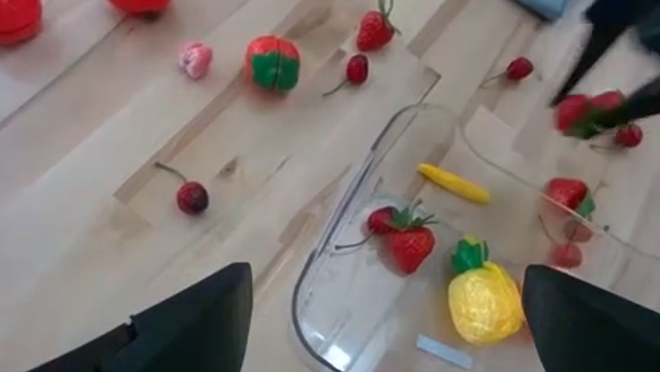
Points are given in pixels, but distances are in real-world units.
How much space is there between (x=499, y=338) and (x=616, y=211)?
196 mm

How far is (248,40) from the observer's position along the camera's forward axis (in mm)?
416

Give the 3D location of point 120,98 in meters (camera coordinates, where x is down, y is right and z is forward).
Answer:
(-0.066, -0.158, 0.371)

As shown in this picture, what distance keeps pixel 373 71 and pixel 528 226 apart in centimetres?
19.1

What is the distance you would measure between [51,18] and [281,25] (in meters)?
0.18

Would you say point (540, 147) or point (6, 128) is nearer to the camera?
point (6, 128)

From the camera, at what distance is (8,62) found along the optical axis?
363mm

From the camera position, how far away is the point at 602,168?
1.459 ft

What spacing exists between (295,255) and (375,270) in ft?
0.20

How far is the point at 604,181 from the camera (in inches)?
17.28

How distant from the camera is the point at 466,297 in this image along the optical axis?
0.33m

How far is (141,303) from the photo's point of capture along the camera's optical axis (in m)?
0.32

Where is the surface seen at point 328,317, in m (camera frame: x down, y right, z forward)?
(0.094, -0.001, 0.338)

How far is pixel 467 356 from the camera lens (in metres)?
0.35

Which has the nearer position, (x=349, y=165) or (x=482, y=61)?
(x=349, y=165)

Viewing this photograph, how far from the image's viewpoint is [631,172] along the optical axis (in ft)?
1.48

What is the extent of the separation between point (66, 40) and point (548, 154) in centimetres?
41.8

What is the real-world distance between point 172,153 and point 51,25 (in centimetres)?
14.3

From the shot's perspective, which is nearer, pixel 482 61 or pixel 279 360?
pixel 279 360

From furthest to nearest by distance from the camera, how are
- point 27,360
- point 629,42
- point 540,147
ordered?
point 629,42, point 540,147, point 27,360

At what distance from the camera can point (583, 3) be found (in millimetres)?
531

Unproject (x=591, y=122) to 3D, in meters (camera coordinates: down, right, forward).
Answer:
(-0.048, 0.195, 0.352)

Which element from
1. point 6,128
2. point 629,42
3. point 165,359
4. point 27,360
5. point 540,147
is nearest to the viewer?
point 165,359
